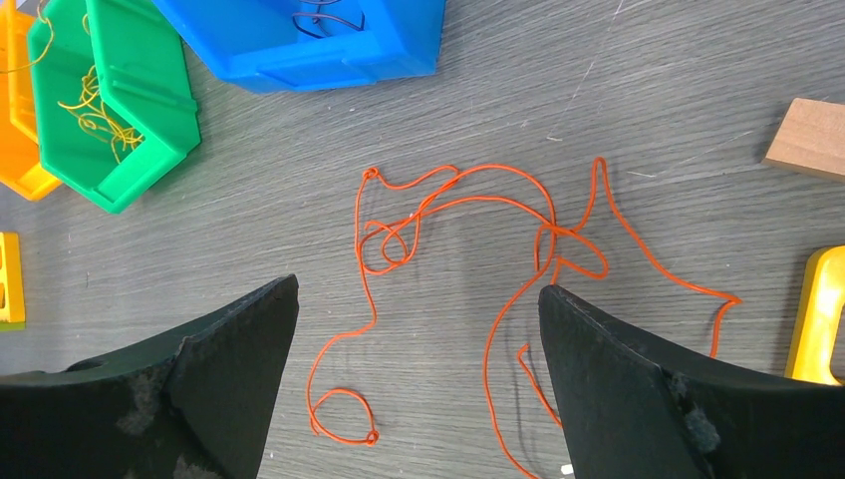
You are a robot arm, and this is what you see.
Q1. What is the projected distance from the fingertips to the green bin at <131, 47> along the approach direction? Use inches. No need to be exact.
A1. About 10 in

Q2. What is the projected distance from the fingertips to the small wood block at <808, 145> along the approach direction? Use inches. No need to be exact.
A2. About 2 in

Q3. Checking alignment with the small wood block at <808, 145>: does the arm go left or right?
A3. Right

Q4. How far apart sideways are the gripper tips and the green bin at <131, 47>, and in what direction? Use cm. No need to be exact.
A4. Left by 24 cm

